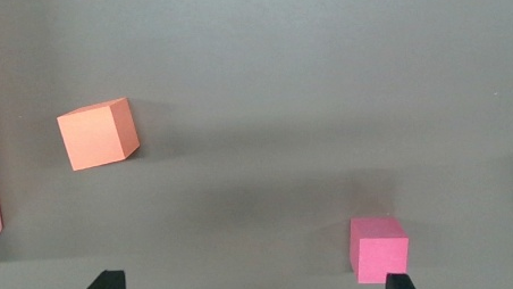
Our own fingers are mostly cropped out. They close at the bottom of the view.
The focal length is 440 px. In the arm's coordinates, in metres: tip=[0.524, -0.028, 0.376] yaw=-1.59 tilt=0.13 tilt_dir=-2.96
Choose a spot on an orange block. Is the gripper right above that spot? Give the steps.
Orange block: at (98, 131)
Going straight down, the gripper lands at: (268, 100)
Gap right in the image: about -0.185 m
Gap up in the image: about -0.019 m
Image right, in the arm's axes = (cos(yaw), sin(yaw)) = (cos(-1.59), sin(-1.59)) = (-0.019, -1.000)
Image up, in the arm's axes = (-sin(yaw), cos(yaw)) = (1.000, -0.019)
Move = gap right * image right + gap up * image up = -0.185 * (-0.019, -1.000) + (-0.019) * (1.000, -0.019) = (-0.015, 0.185) m
Goal = tip + move = (0.524, -0.028) + (-0.015, 0.185) = (0.509, 0.157) m
Length of the move = sqrt((-0.015)^2 + 0.185^2) = 0.186 m
Lined up (within 0.02 m)? 0.186 >= 0.02, so no
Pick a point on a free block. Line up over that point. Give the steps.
Free block: at (378, 239)
Going straight down, the gripper lands at: (268, 100)
Gap right in the image: about 0.127 m
Gap up in the image: about -0.159 m
Image right, in the arm's axes = (cos(yaw), sin(yaw)) = (cos(-1.59), sin(-1.59)) = (-0.019, -1.000)
Image up, in the arm's axes = (-sin(yaw), cos(yaw)) = (1.000, -0.019)
Move = gap right * image right + gap up * image up = 0.127 * (-0.019, -1.000) + (-0.159) * (1.000, -0.019) = (-0.161, -0.124) m
Goal = tip + move = (0.524, -0.028) + (-0.161, -0.124) = (0.363, -0.152) m
Length of the move = sqrt((-0.161)^2 + (-0.124)^2) = 0.203 m
Lined up to begin with (within 0.02 m)? 0.203 >= 0.02, so no
